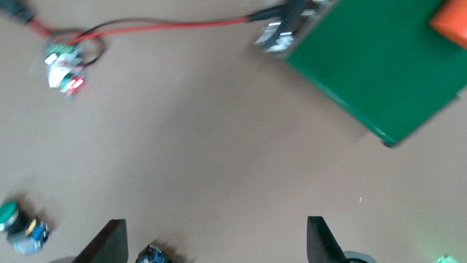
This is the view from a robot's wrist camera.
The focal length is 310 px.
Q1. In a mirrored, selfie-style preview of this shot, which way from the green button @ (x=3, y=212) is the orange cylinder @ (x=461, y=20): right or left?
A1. left

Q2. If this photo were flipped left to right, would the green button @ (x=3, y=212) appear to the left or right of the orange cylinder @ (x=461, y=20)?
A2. right

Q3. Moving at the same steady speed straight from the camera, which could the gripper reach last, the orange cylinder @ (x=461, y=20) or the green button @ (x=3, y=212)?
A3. the green button

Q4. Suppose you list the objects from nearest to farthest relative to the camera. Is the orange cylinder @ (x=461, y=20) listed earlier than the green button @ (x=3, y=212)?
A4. yes

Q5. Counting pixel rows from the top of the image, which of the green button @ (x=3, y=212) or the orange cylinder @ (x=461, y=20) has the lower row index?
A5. the orange cylinder

